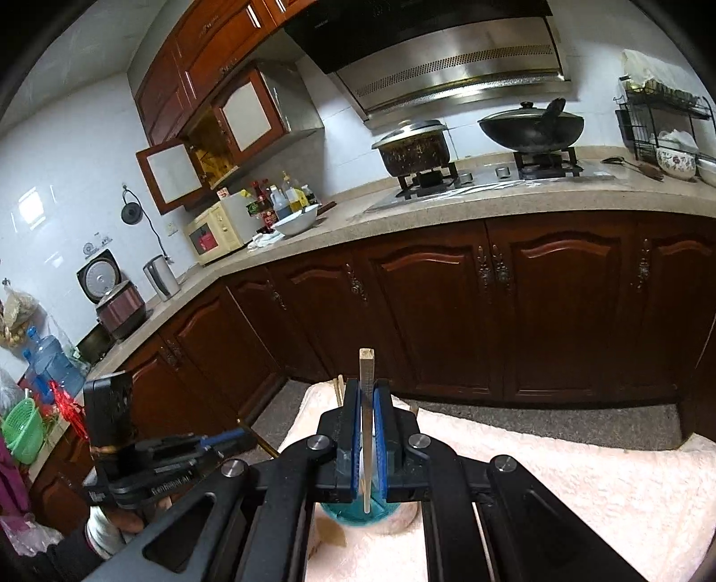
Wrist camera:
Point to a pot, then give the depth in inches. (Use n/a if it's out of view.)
(414,150), 26 inches
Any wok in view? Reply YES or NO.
YES
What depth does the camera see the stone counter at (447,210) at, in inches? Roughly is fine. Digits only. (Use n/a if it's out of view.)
22
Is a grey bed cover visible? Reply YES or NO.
NO
